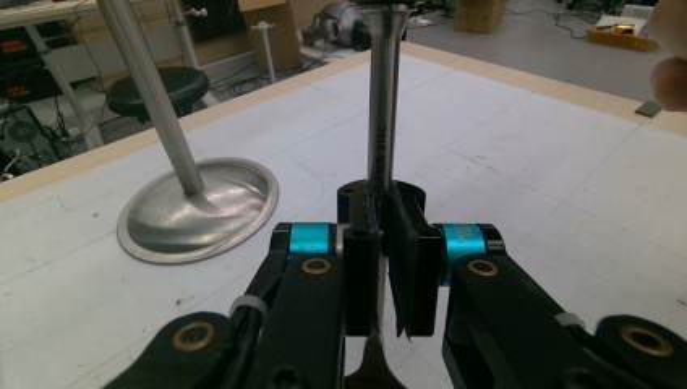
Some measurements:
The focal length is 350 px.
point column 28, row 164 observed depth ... 136 centimeters
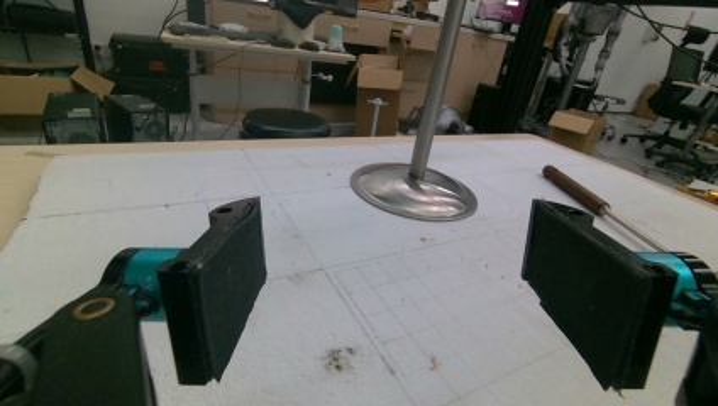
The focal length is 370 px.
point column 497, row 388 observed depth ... 20 centimeters
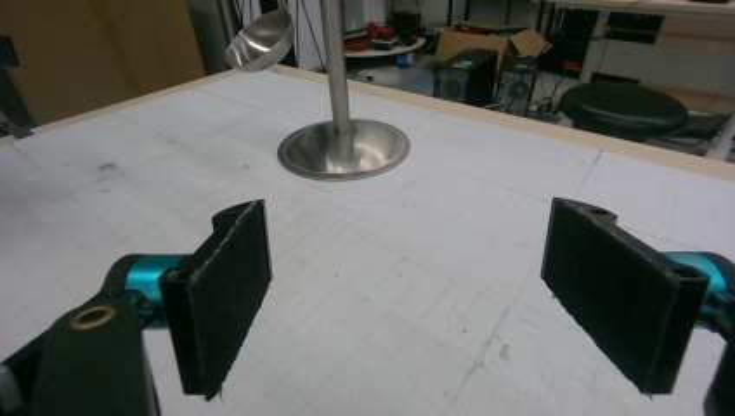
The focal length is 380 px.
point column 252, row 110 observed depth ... 53 centimeters
